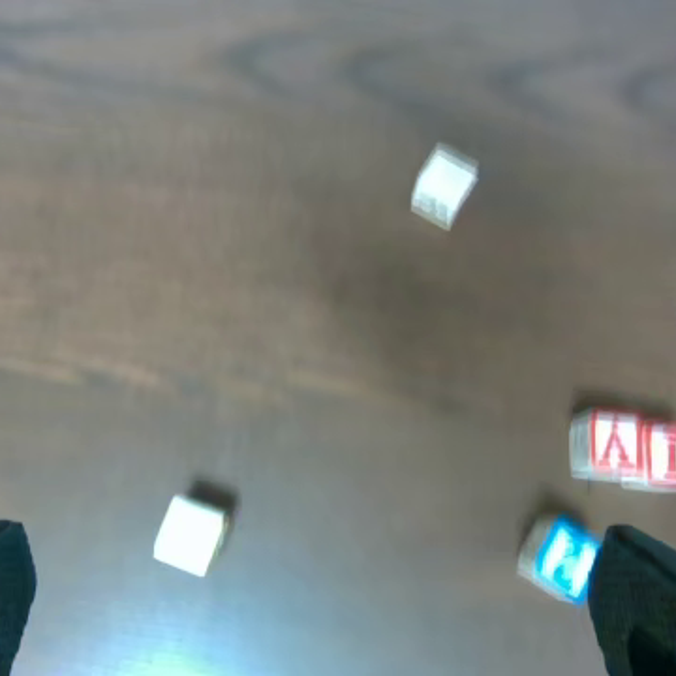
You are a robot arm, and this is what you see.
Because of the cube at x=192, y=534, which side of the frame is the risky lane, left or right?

left

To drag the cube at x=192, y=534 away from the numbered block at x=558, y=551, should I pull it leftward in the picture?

yes

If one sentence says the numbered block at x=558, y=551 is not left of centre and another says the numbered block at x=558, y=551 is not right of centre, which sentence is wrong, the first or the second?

the second

